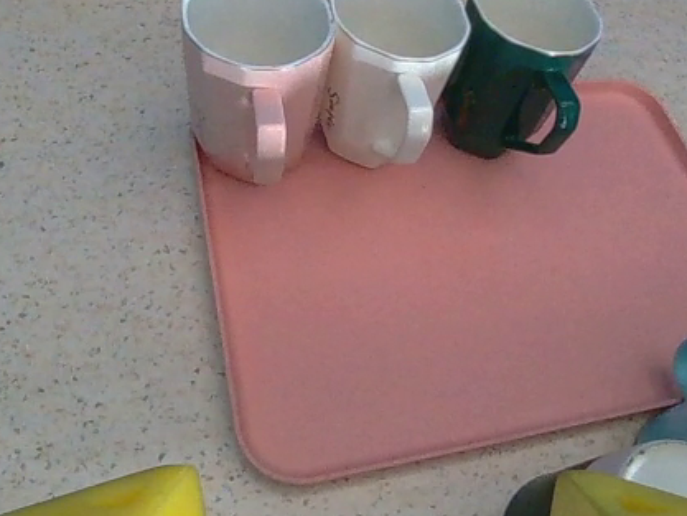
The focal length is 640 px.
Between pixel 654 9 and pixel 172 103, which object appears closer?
pixel 172 103

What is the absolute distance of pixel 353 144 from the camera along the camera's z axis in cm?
42.0

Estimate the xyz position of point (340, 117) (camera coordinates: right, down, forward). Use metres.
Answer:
(-0.002, -0.088, 0.405)

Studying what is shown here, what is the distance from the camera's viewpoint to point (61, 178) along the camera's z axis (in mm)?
408

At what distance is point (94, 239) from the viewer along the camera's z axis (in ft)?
1.277

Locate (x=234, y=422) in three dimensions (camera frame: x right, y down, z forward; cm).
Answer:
(-5.6, 8.5, 33.3)

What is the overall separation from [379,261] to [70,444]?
0.666 ft

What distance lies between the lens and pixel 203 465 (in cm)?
32.9

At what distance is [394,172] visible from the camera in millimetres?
450

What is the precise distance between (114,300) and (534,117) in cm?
28.5

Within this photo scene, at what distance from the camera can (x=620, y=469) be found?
0.256 meters

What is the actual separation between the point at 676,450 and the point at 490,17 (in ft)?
0.926

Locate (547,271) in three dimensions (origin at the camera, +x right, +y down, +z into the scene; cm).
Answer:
(13.7, 0.9, 42.4)

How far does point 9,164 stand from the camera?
40.9 cm

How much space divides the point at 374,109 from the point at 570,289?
17.5cm

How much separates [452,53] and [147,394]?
250mm

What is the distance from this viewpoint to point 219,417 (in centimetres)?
34.4

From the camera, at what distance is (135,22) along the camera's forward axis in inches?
19.43

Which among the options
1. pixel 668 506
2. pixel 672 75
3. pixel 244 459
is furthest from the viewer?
pixel 672 75

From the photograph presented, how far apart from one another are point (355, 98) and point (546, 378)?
20.3 cm

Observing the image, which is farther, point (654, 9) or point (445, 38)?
point (654, 9)

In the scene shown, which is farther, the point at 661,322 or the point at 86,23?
the point at 86,23

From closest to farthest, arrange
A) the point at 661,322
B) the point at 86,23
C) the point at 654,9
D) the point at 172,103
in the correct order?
the point at 661,322 < the point at 172,103 < the point at 86,23 < the point at 654,9
